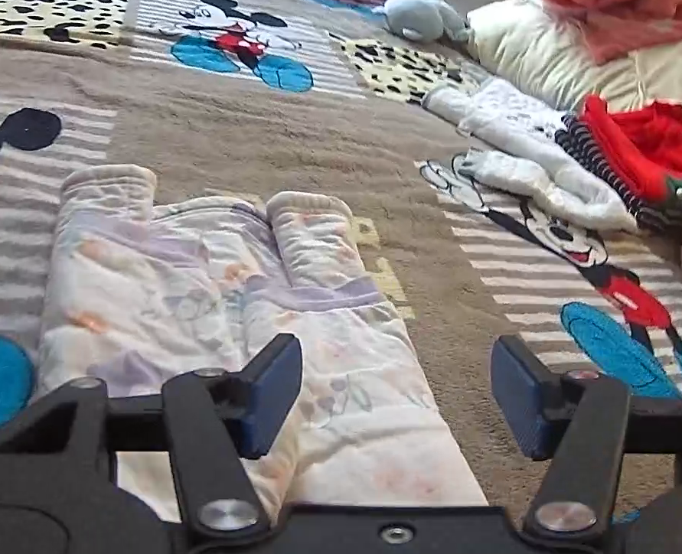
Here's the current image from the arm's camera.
Input: depth of the spot at pixel <630, 38>
Output: Maybe 81.1 cm.
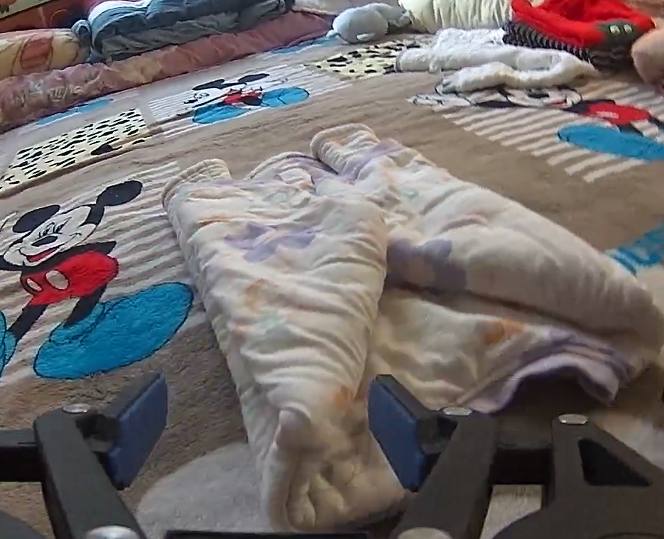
Input: depth of the spot at pixel <638, 444>
Output: Maybe 19.8 cm.
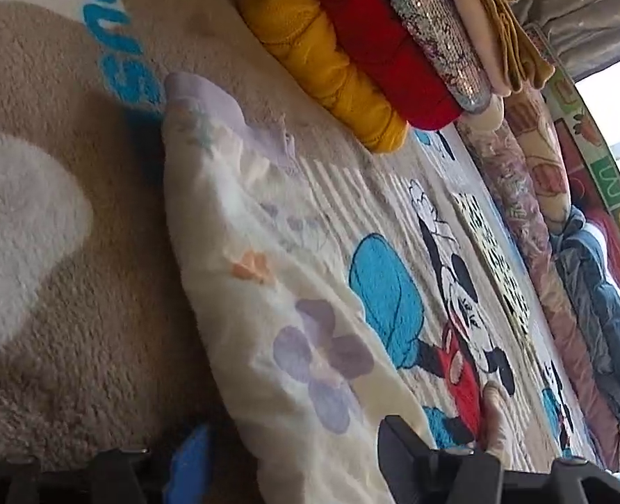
Input: depth of the spot at pixel <145, 334>
Output: Maybe 14.6 cm.
